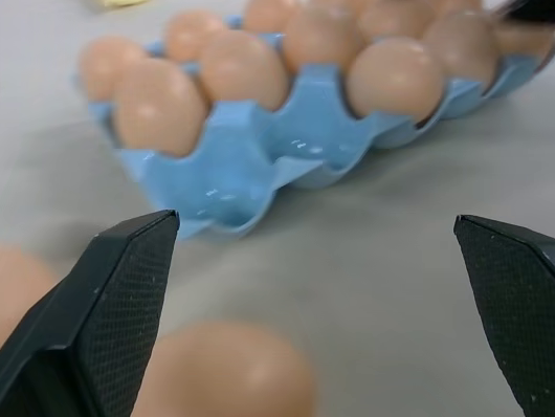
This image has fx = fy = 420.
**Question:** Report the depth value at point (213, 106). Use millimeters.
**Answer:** 181 millimeters

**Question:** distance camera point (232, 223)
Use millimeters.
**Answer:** 175 millimeters

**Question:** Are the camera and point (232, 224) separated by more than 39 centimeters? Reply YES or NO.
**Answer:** NO

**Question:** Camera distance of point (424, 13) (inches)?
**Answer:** 8.2 inches

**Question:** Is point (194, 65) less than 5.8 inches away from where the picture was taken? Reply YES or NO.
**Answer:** NO

